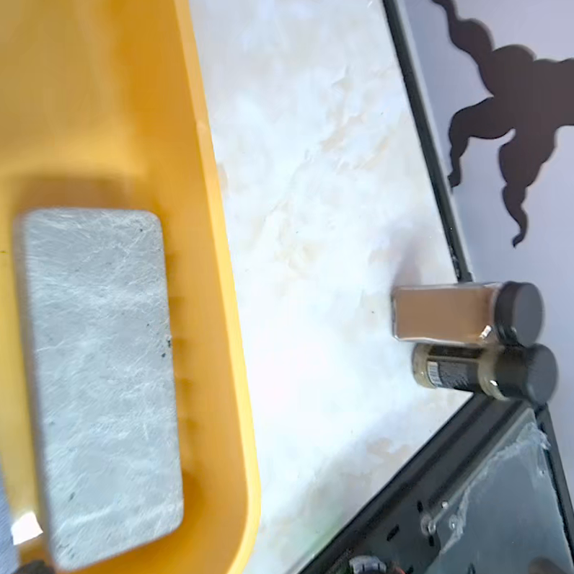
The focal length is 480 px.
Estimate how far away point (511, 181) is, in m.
0.48
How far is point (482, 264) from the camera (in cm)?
53.5
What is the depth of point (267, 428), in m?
0.35
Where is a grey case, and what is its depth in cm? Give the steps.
Position in the image: (89, 254)
Endpoints: (85, 208), (118, 554)
Apparent size = √((118 - 85)² + (554 - 208)²) = 348 px
True size ≈ 16.5 cm
Distance from the camera = focal length × true size / apparent size = 480 × 16.5 / 348 = 22.8 cm
